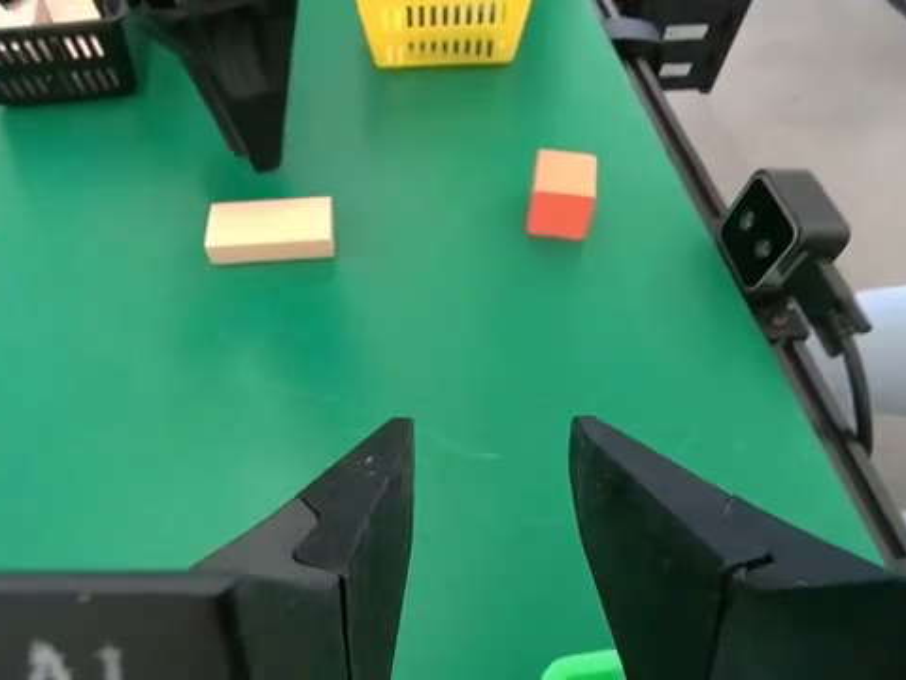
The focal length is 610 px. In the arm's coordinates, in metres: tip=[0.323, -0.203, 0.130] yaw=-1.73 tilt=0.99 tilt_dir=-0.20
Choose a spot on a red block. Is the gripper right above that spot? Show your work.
Red block: at (563, 210)
Where the gripper would land: (445, 620)
Offset right in the picture ≈ 0.056 m
Offset up in the picture ≈ 0.178 m
Picture right, in the arm's axes = (cos(yaw), sin(yaw)) = (cos(-1.73), sin(-1.73)) = (-0.159, -0.987)
Picture up, in the arm's axes = (-sin(yaw), cos(yaw)) = (0.987, -0.159)
Move = offset right × picture right + offset up × picture up = 0.056 × (-0.159, -0.987) + 0.178 × (0.987, -0.159) = (0.167, -0.084) m
New position = tip + move = (0.323, -0.203) + (0.167, -0.084) = (0.490, -0.287) m
Distance to move = √(0.167² + (-0.084)²) = 0.187 m
Lined up (within 0.02 m)? 0.187 ≥ 0.02, so no
